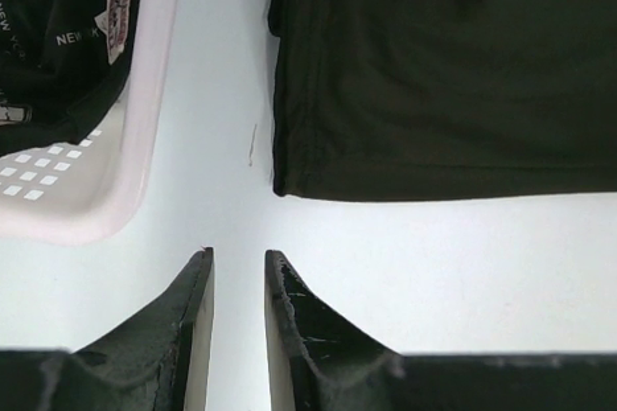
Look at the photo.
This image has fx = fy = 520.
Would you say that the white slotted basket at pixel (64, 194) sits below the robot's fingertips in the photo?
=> no
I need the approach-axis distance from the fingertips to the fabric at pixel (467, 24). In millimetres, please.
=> 152 millimetres
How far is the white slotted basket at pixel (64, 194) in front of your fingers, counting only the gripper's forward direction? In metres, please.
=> 0.070 metres
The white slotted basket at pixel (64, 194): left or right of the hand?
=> left
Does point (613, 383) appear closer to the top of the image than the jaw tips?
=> no
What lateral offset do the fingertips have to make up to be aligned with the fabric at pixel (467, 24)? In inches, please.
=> 4.6 inches right
